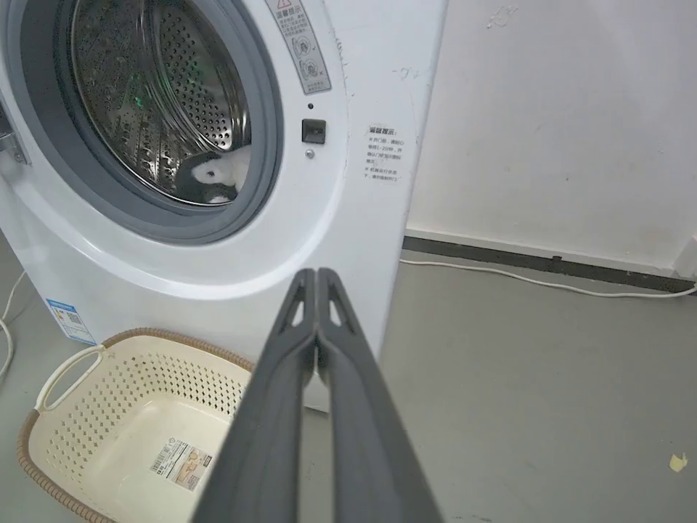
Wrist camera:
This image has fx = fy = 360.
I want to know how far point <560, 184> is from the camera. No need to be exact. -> Roughly 82 cm.
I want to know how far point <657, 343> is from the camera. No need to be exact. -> Roughly 79 cm.
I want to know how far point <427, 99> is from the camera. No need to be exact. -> Roughly 28 cm.
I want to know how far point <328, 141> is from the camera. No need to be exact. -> Roughly 33 cm.
